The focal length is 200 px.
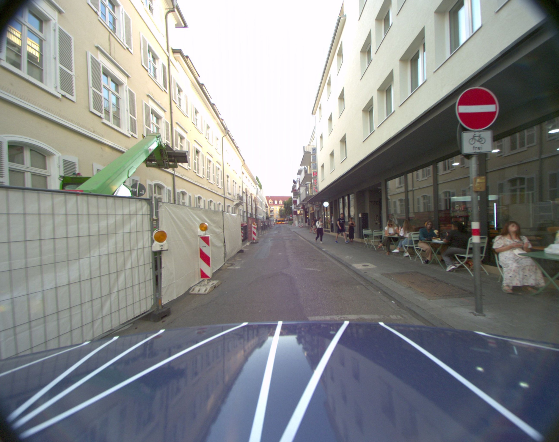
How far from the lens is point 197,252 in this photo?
4.56 meters

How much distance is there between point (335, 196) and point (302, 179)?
11548 millimetres

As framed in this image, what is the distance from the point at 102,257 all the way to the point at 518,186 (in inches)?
579

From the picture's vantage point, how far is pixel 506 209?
9.69m

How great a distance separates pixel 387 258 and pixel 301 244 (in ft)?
22.7

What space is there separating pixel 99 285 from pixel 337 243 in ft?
37.0

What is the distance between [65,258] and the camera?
7.23 feet

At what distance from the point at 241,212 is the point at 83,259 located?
3353cm

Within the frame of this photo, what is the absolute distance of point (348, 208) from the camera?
13596mm

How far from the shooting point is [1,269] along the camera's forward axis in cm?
179

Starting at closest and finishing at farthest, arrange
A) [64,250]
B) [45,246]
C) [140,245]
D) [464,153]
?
1. [45,246]
2. [64,250]
3. [464,153]
4. [140,245]

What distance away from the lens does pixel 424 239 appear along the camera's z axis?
18.6 ft

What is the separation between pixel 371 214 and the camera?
457 inches

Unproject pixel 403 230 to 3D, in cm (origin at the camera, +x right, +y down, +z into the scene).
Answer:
(426, 26, 683)

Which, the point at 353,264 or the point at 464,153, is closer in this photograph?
the point at 464,153

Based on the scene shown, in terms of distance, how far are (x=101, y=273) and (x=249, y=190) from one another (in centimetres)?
4425

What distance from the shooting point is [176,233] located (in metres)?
3.89

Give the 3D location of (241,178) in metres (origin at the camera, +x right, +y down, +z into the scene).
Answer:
(-7.04, -8.07, 35.65)

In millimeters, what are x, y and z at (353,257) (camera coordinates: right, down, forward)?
(2939, 1389, 7949)

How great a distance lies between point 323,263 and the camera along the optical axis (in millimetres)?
7607

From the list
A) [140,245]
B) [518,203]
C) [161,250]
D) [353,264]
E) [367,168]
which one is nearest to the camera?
[140,245]

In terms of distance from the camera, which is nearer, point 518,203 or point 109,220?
point 109,220

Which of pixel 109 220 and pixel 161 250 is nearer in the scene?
pixel 109 220
